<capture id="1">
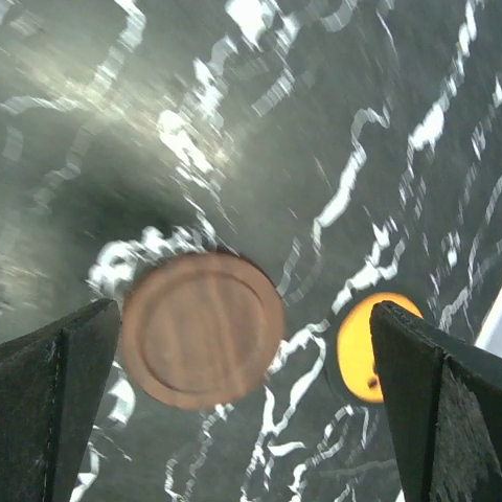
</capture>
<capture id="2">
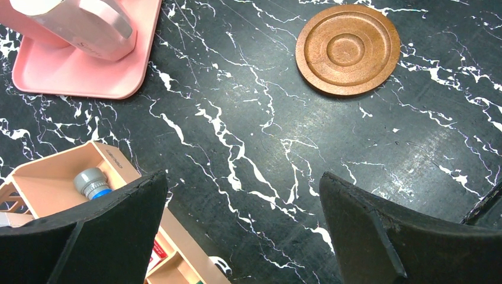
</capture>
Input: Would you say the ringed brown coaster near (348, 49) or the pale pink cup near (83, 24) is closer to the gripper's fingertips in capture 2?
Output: The ringed brown coaster
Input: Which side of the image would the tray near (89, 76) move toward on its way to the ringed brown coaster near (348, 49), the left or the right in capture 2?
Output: Right
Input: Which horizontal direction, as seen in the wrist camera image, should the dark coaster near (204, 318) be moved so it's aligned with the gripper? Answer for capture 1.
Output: Right
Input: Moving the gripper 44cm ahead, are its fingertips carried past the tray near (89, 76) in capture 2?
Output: Yep
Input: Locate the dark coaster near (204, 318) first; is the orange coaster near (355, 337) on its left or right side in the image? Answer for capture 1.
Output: Right
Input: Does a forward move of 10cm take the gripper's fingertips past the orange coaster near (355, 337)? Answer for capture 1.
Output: Yep
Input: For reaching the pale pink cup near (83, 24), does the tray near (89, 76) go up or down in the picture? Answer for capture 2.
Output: Up
